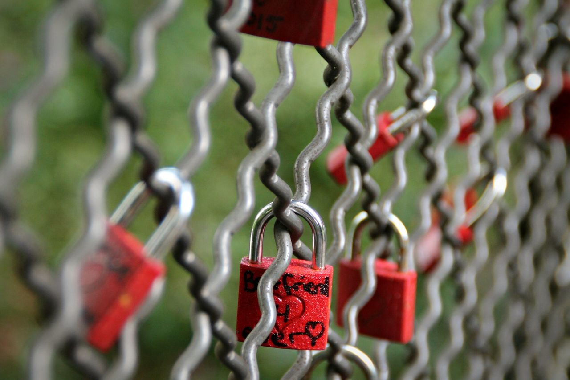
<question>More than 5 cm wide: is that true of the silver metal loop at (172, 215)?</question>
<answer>No.</answer>
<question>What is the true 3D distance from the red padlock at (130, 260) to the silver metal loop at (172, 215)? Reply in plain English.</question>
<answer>Around 2.1 cm, point to point.</answer>
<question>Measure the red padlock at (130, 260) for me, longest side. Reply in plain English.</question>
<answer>About 6.2 cm.</answer>
